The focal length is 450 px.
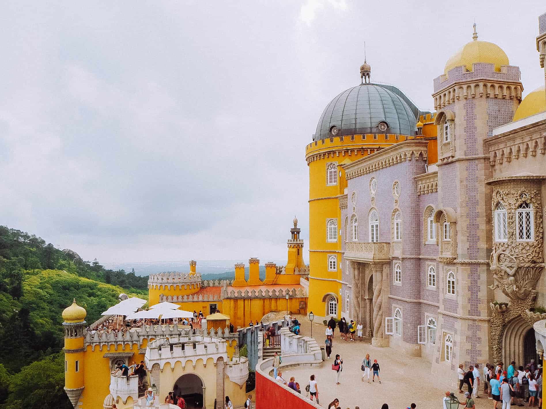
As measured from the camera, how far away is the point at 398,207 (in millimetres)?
22672

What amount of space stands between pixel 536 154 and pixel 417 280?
8.63 m

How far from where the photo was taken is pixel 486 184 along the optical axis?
1678 centimetres

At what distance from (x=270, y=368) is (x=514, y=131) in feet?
43.7

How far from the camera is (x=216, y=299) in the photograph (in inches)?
1550

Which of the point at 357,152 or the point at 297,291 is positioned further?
the point at 297,291

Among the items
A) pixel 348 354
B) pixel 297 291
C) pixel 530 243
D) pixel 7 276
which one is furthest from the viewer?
pixel 7 276

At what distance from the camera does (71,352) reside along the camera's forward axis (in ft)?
92.7

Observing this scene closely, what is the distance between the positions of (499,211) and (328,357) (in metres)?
10.4

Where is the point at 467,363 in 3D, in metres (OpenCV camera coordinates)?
(6.98, 5.71, 16.27)

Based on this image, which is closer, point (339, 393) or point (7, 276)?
point (339, 393)

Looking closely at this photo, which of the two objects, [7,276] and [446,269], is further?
[7,276]

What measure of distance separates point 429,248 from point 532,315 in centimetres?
630

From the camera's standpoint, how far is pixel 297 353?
23.2m

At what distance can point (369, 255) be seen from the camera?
78.7 feet

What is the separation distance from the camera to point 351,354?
72.7 ft

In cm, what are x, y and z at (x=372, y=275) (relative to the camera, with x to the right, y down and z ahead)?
(566, 408, 2592)

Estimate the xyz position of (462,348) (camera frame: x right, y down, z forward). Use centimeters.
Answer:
(687, 523, 1647)

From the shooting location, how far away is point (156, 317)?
99.2ft

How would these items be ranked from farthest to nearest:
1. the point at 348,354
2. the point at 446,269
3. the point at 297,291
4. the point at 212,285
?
the point at 212,285
the point at 297,291
the point at 348,354
the point at 446,269

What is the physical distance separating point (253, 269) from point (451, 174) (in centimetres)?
2821

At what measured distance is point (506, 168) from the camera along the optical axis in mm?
16109

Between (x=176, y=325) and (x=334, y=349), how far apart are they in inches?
490
